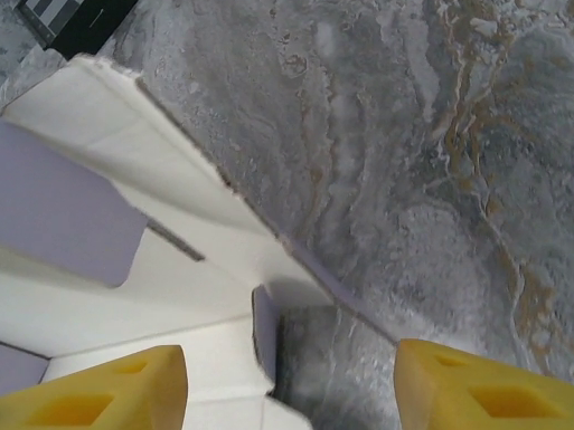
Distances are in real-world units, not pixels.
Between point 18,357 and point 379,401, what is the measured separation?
22.9cm

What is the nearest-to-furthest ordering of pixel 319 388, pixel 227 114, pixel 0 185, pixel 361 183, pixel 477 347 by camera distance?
pixel 0 185, pixel 477 347, pixel 319 388, pixel 361 183, pixel 227 114

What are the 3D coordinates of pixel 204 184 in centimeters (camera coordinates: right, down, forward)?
(-2.6, -1.0, 13.8)

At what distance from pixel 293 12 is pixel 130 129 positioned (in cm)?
22.2

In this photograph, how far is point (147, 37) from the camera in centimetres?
40.8

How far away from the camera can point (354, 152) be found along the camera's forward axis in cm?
23.3

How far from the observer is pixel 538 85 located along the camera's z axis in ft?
0.630

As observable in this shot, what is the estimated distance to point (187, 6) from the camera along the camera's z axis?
0.390 meters

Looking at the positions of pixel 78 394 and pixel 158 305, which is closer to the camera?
pixel 78 394

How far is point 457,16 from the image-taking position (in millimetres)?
228

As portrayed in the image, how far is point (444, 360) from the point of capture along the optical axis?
0.270ft

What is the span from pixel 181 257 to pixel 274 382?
75 mm

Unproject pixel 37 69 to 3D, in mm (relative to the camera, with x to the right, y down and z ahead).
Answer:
(-312, -182, 535)

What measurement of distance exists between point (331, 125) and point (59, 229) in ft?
0.527

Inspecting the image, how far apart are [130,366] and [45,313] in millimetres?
178

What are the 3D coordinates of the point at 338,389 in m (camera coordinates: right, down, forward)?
(0.022, 0.076, 0.192)

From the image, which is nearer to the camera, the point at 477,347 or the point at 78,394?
the point at 78,394

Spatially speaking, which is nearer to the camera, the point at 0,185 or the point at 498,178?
the point at 0,185

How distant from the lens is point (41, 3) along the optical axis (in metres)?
0.486

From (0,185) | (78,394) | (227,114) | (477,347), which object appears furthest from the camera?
(227,114)

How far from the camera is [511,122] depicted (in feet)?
0.633

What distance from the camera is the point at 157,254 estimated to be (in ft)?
0.576

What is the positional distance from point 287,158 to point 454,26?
0.378ft
